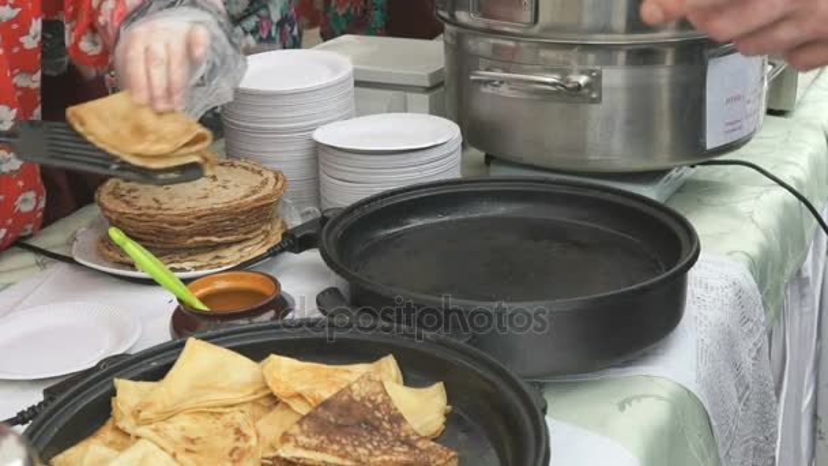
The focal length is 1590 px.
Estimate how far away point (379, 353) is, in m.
1.49
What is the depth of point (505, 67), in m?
1.86
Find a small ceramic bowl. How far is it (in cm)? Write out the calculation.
Position in the image: (230, 303)
Edges: (172, 318), (285, 293)
Size in pixels = √((285 - 172)² + (318 - 293)²) = 116 px
True size ≈ 11.7 cm
Distance from the camera = focal length × true size / size in pixels = 1590 × 11.7 / 116 = 160.4 cm
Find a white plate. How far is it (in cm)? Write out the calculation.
Position in the image: (110, 267)
Edges: (74, 243), (229, 267)
Size in pixels = √((229 - 74)² + (267 - 243)²) = 157 px
True size ≈ 17.7 cm
Distance from the camera = focal length × true size / size in pixels = 1590 × 17.7 / 157 = 179.3 cm
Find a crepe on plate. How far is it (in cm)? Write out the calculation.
Position in the image: (198, 217)
Edges: (98, 239), (275, 210)
Size in pixels = √((275 - 98)² + (239 - 210)²) = 179 px
True size ≈ 19.6 cm
Distance from the camera = focal length × true size / size in pixels = 1590 × 19.6 / 179 = 174.1 cm
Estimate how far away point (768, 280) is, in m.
1.87
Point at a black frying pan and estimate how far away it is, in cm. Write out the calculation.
Position in the image: (514, 267)
Edges: (277, 247), (685, 284)
Size in pixels = √((685 - 277)² + (284 - 247)²) = 410 px
True size ≈ 42.4 cm
Distance from the camera = focal length × true size / size in pixels = 1590 × 42.4 / 410 = 164.4 cm
